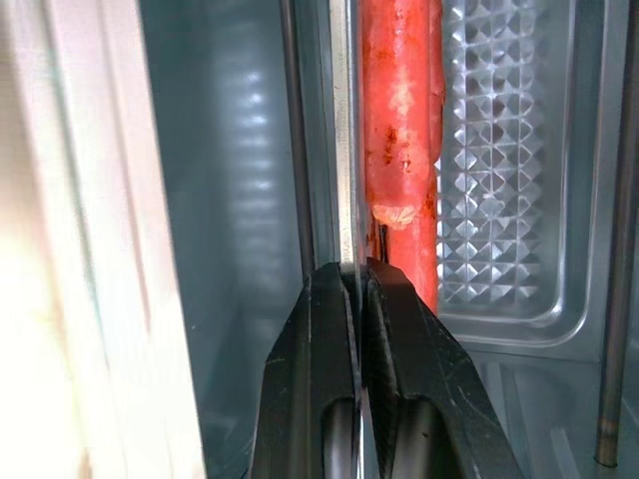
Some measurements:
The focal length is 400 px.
In camera coordinates, the surface at 539,314 has a depth of 272 mm.
As the crow flies, the surface at 340,177 to the surface at 508,264 is 239 mm.
The distance of the surface at 517,276 from the surface at 326,289 is about 244 mm.
The straight-line distance between the surface at 347,256 and the surface at 539,314 is 249 mm.
Between the surface at 347,256 and the surface at 508,264, the one closer to the camera is the surface at 347,256.
In this image, the depth of the surface at 326,289 is roughly 75 mm.
